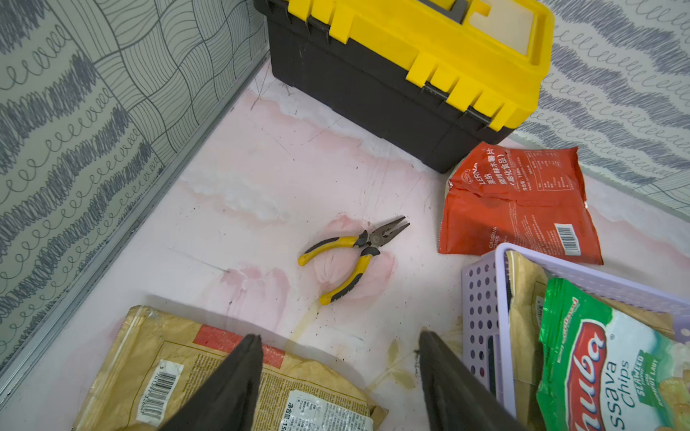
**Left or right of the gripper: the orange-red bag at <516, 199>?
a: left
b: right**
b

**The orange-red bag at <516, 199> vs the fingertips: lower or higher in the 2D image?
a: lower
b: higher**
b

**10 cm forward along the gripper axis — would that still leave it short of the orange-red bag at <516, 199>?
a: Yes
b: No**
a

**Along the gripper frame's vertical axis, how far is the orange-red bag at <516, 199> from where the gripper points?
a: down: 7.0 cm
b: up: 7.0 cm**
a

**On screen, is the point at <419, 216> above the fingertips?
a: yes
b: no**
a

